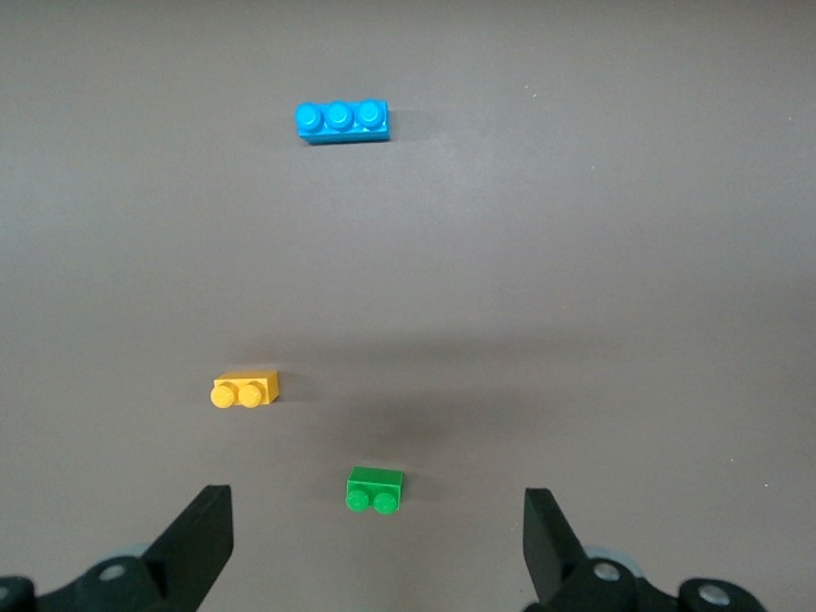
From the fingertips, the distance to the yellow block comes to 41.9 centimeters.
